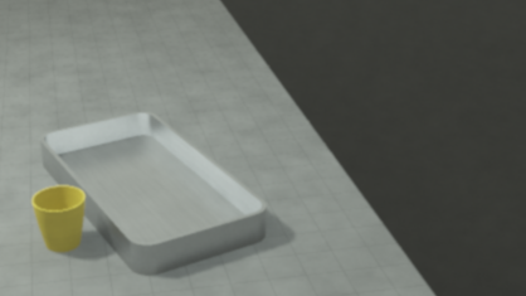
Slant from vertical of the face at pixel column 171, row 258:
0°
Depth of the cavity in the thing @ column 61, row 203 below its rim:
5.4 cm
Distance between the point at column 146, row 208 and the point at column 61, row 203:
10.6 cm
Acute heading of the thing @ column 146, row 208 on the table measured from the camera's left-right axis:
57°
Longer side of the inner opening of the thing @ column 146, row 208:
30.9 cm
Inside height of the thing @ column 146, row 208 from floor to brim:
3.3 cm
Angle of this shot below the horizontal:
26°
